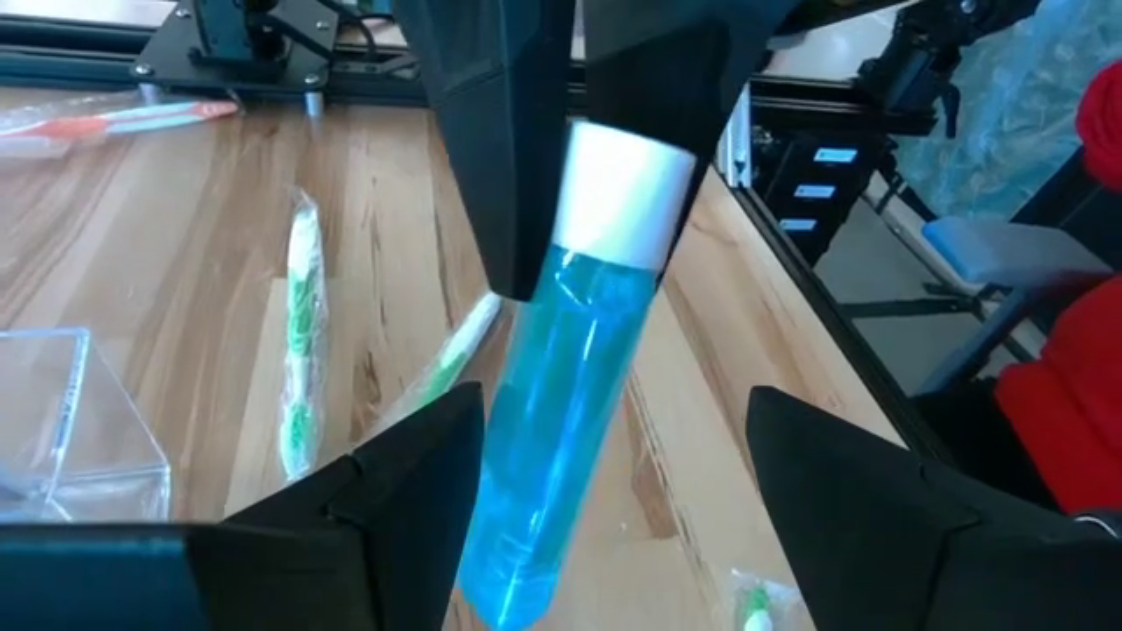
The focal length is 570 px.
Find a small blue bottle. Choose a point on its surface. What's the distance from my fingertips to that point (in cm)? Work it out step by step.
Where the fingertips would meet: pixel (617, 419), depth ≈ 11.0 cm
Small blue bottle: pixel (624, 183), depth ≈ 8.7 cm
Ahead = object depth - fingertip depth = 8.7 - 11.0 = -2.3 cm
Right of the fingertips ≈ -0.1 cm
Down from the fingertips ≈ -4.0 cm
Distance = √(ahead² + right² + down²) = √((-2.3)² + (-0.1)² + (-4.0)²) = 4.6 cm
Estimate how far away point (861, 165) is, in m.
0.573
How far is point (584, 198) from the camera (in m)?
0.089
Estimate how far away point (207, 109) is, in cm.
39.4
